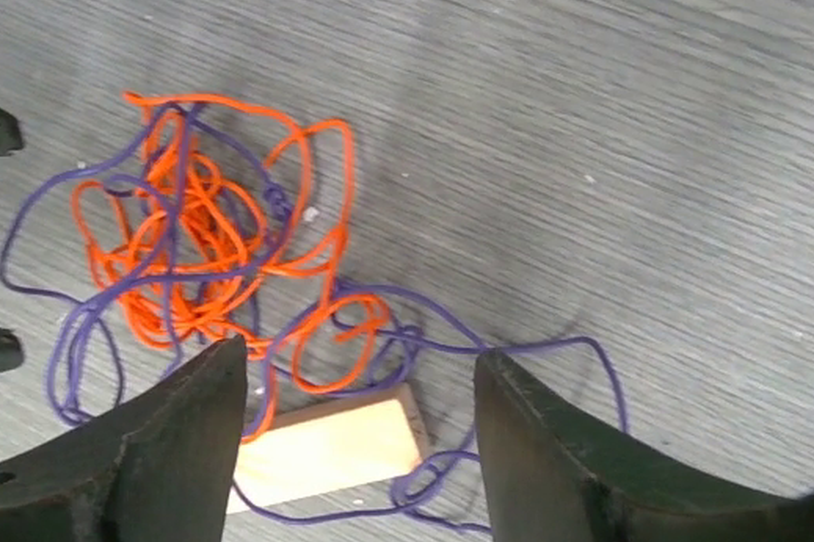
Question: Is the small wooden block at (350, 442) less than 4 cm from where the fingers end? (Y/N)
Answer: N

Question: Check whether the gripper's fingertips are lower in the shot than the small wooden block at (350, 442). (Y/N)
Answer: N

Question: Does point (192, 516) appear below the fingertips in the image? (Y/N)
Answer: Y

